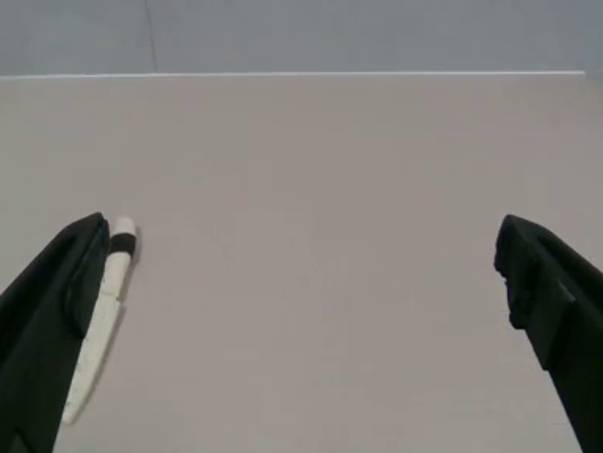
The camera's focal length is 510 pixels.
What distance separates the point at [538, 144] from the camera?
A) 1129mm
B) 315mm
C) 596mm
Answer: C
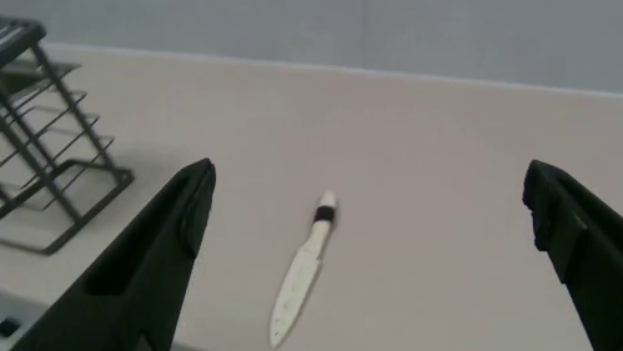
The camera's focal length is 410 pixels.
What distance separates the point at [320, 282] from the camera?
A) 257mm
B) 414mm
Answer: B
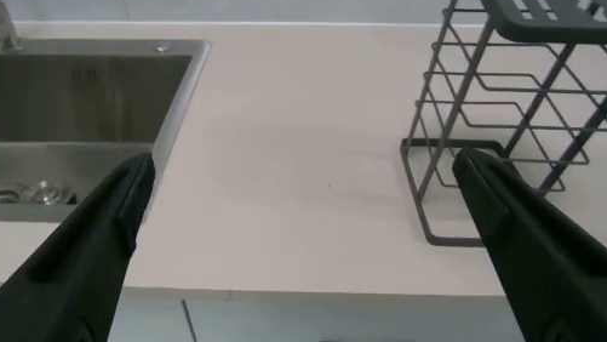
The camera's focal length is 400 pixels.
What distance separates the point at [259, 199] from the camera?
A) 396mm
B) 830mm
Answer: A
